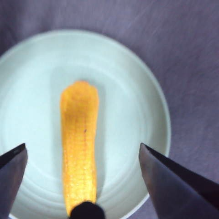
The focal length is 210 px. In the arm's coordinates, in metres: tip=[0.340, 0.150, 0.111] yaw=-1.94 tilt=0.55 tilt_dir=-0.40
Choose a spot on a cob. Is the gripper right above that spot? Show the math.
Cob: pixel (79, 144)
Spot straight below the gripper: (81, 147)
Gap right in the image: about -0.002 m
Gap up in the image: about 0.003 m
Image right, in the arm's axes = (cos(yaw), sin(yaw)) = (cos(-1.94), sin(-1.94)) = (-0.361, -0.933)
Image up, in the arm's axes = (-sin(yaw), cos(yaw)) = (0.933, -0.361)
Move = gap right * image right + gap up * image up = -0.002 * (-0.361, -0.933) + 0.003 * (0.933, -0.361) = (0.004, 0.001) m
Target = tip + move = (0.340, 0.150) + (0.004, 0.001) = (0.344, 0.151) m
Length of the move = sqrt(0.004^2 + 0.001^2) = 0.004 m
Lined up (within 0.02 m)? 0.004 < 0.02, so yes
